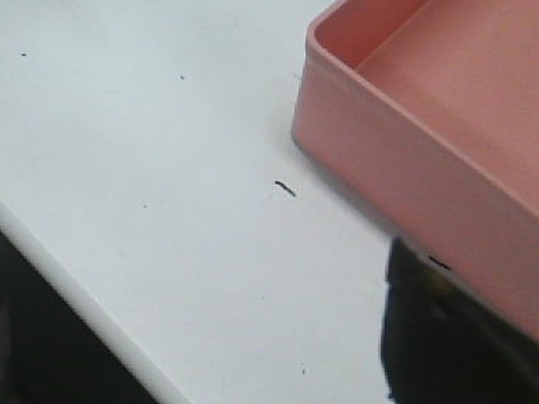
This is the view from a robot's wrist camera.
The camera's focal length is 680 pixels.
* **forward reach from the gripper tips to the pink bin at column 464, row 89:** 342 mm.
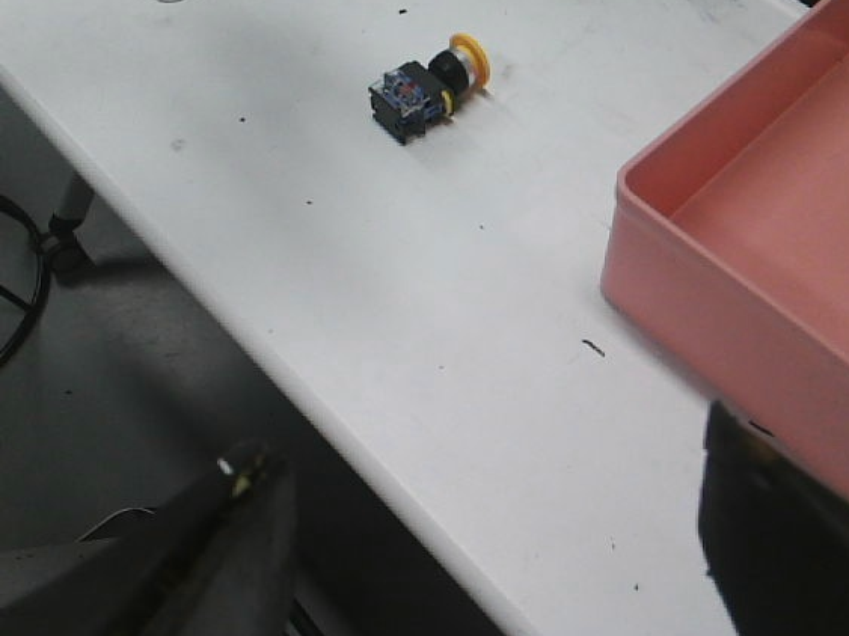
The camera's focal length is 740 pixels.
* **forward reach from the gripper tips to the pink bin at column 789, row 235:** 344 mm.
